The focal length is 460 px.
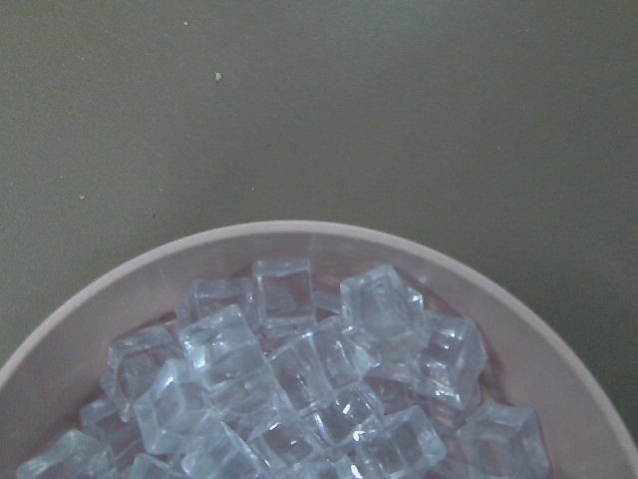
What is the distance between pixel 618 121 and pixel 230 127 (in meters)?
0.20

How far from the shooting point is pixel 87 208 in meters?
0.24

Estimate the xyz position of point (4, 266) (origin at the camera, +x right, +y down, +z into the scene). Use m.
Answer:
(-0.161, 0.013, 0.236)

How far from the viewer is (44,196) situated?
240 millimetres

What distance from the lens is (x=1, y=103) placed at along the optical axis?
24.6 cm

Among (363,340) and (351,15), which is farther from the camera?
(351,15)

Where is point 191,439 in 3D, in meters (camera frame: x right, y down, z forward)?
(-0.045, 0.069, 0.163)

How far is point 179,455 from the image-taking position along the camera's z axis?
0.16 m

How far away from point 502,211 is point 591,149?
56 mm

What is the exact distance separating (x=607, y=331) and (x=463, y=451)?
0.11 metres

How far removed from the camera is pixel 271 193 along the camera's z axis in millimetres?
237

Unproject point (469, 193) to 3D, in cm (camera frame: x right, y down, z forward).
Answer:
(7.5, -2.5, 23.4)

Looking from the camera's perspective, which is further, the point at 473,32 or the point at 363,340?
the point at 473,32

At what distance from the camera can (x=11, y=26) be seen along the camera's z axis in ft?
0.82

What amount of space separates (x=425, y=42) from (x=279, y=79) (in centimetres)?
7.9

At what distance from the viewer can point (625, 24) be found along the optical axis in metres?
0.24

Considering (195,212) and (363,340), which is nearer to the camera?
(363,340)

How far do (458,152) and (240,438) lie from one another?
168 mm

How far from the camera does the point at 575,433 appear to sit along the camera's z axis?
0.606 ft

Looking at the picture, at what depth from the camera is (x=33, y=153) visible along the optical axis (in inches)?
9.53

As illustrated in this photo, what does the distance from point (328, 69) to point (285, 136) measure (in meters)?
0.04
